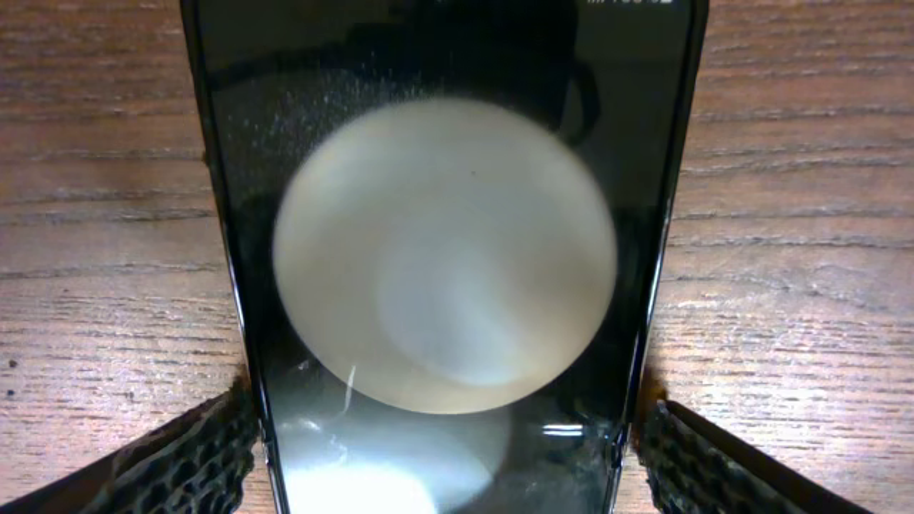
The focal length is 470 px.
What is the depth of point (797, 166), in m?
0.08
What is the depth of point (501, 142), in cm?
7.3
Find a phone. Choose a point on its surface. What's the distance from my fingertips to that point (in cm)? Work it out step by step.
Where the fingertips would meet: at (453, 422), depth: about 9.5 cm
Phone: at (586, 63), depth: about 7.0 cm
Ahead = object depth - fingertip depth = 7.0 - 9.5 = -2.5 cm
Right of the fingertips: about 2.0 cm
Down from the fingertips: about -6.3 cm
Straight-line distance = sqrt(ahead^2 + right^2 + down^2) = sqrt((-2.5)^2 + 2.0^2 + (-6.3)^2) = 7.1 cm
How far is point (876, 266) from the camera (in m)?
0.08
